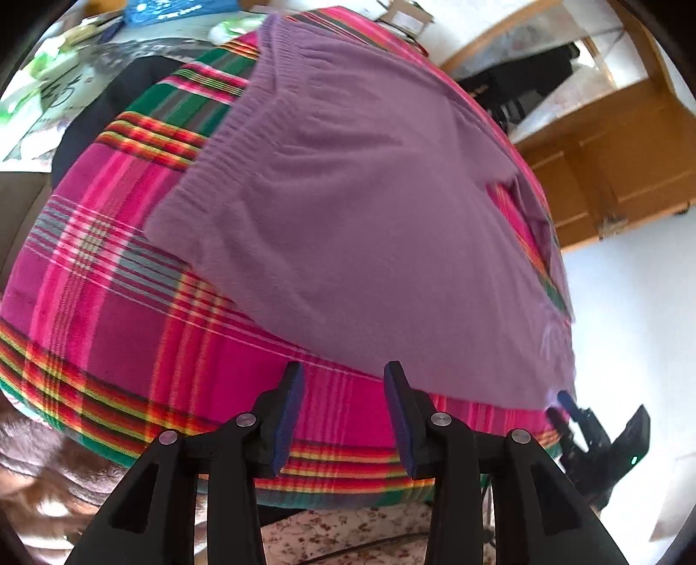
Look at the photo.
Query: how much deeper in the frame is point (388,341) than point (235,390)
Tell me briefly.
Result: About 5.1 cm further away.
Query: Please report the distance between the lens and point (286,121). Tell me briefly.
Result: Around 15.4 cm.
Query: Is it point (478,416) or point (246,152) that's closer to the camera? Tell me briefly.
Result: Point (246,152).
Query: How far does the camera sit from point (221,287)? Tell me briefly.
Result: Approximately 12.7 cm.
Query: camera to point (575,298) distance pls
Tell me briefly.
Result: The depth is 110.7 cm.
